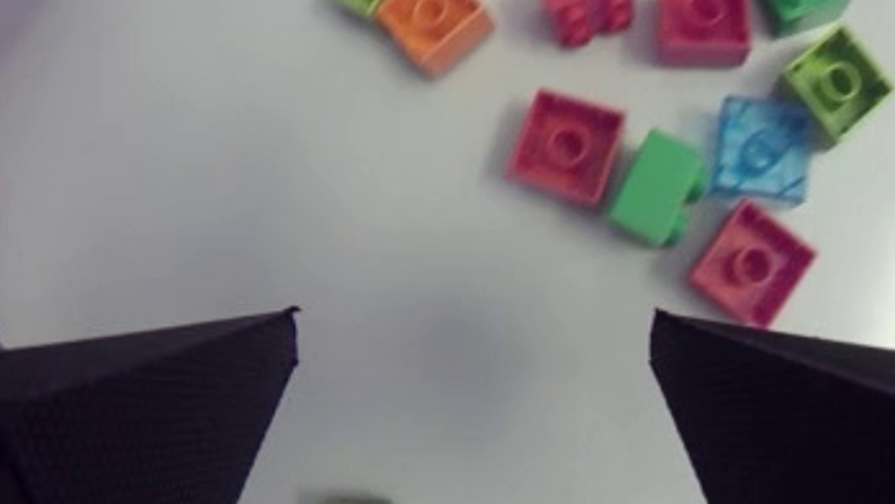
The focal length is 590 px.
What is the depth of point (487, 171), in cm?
22.0
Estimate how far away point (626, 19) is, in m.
0.205
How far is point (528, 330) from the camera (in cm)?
20.6
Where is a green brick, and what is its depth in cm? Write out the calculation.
Location: (667, 178)
Opposite edges: (638, 237), (685, 143)
Size in the image = sqrt((685 - 638)^2 + (237 - 143)^2) = 105 px
Real size: about 3.3 cm
Distance from the camera = focal length * real size / size in the image = 590 * 3.3 / 105 = 18.5 cm
